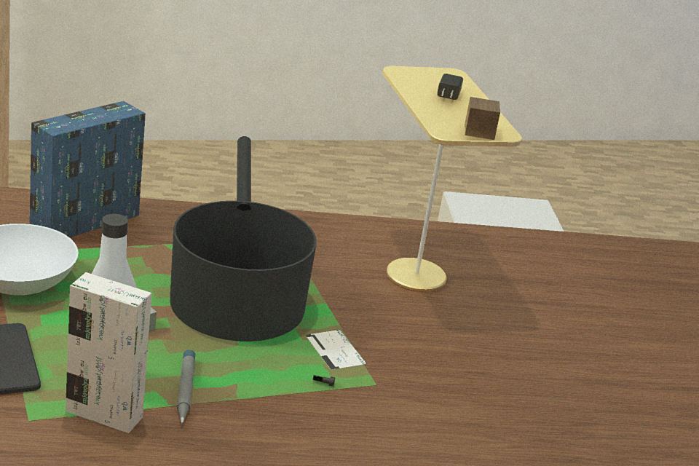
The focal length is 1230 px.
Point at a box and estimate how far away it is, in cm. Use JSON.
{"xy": [86, 167], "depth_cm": 182.7}
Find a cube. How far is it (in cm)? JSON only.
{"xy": [482, 118], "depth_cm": 165.1}
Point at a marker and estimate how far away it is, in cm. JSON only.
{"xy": [186, 384], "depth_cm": 154.9}
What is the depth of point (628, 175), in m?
4.615
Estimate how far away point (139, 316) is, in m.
1.402
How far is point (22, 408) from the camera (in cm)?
148.7
